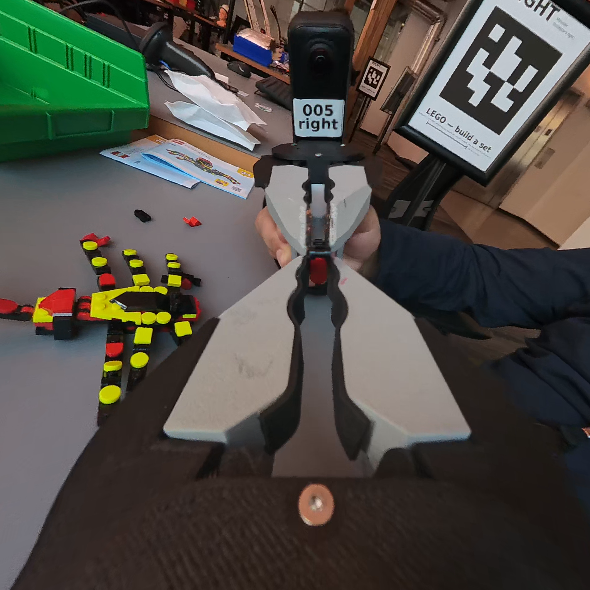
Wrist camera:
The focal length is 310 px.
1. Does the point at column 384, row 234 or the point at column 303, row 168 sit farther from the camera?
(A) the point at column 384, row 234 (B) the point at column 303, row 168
(A) the point at column 384, row 234
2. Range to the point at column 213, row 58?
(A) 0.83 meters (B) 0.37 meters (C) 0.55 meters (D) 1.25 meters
(D) 1.25 meters
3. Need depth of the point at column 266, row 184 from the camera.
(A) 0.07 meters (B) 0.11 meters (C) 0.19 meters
(C) 0.19 meters
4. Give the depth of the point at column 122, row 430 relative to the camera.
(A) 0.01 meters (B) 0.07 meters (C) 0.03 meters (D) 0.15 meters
(B) 0.07 meters
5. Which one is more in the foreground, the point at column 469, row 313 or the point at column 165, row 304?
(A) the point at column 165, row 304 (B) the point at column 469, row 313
(A) the point at column 165, row 304
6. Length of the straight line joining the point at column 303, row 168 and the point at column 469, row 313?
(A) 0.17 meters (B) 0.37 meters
(B) 0.37 meters
